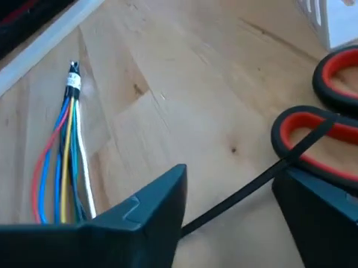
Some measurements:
right of the claw: the thin black strip seen at x=273, y=175?
Yep.
